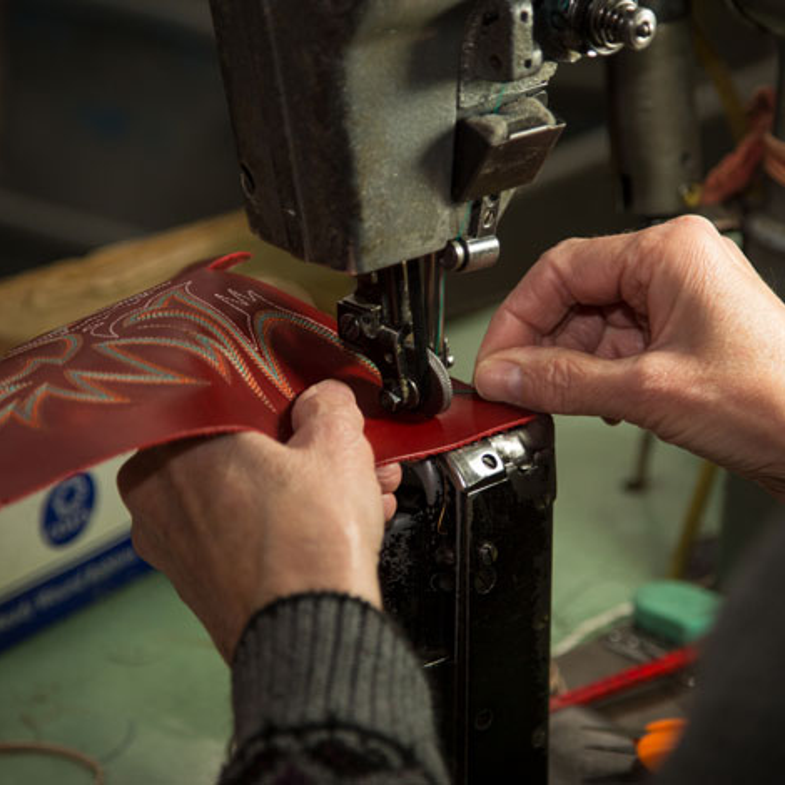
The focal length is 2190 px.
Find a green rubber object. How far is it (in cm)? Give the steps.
Pixel: (675, 610)
Edge pixels: (635, 610), (715, 612)
Span in the image = sqrt((715 - 635)**2 + (612 - 610)**2) = 80 px
Real span ~ 4.6 cm
Distance = focal length * real span / span in the image = 2190 * 4.6 / 80 = 125.9 cm
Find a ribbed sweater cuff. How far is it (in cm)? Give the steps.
Pixel: (329, 673)
Edge pixels: (234, 652), (430, 698)
Span in the image = sqrt((430 - 234)**2 + (698 - 652)**2) = 201 px
Real span ~ 7.9 cm
Distance = focal length * real span / span in the image = 2190 * 7.9 / 201 = 86.1 cm
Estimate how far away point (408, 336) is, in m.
1.021
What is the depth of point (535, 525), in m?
1.018
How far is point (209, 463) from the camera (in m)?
0.961
